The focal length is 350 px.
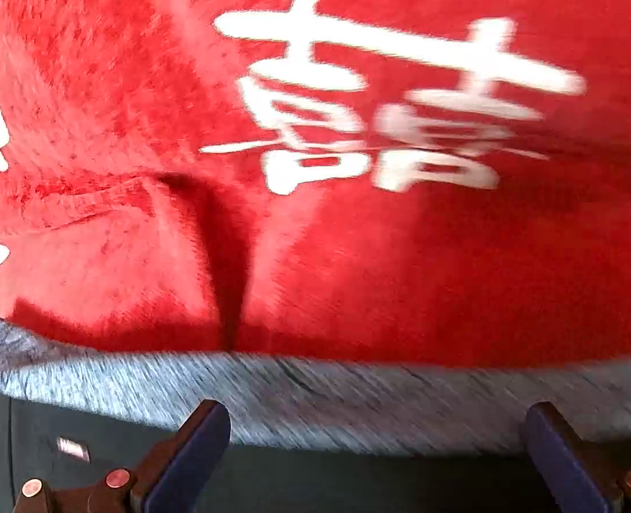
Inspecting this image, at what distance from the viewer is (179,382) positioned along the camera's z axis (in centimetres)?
14.6

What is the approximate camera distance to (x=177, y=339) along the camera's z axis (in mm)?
178

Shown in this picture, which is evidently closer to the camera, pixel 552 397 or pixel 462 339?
pixel 552 397

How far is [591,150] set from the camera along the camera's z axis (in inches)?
4.51

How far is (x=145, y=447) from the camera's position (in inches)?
5.40

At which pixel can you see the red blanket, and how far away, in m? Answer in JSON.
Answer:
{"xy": [428, 265], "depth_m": 0.163}

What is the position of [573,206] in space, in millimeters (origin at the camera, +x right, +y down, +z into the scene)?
(131, -30, 148)

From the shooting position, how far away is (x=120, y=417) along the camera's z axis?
0.478 feet

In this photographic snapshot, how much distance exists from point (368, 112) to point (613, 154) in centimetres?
11.0

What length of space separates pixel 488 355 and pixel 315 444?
0.080 metres

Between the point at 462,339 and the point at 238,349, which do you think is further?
the point at 238,349

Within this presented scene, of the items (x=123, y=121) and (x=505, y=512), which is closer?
(x=505, y=512)

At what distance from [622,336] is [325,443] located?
139 mm

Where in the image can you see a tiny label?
(72, 449)

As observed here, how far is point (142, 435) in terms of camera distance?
140mm

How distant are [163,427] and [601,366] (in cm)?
19.7

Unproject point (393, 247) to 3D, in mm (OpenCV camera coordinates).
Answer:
(39, -5, 175)

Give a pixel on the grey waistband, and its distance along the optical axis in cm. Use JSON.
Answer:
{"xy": [400, 402], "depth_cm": 12.2}

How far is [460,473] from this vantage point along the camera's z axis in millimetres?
106

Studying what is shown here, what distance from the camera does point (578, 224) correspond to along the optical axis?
142 millimetres
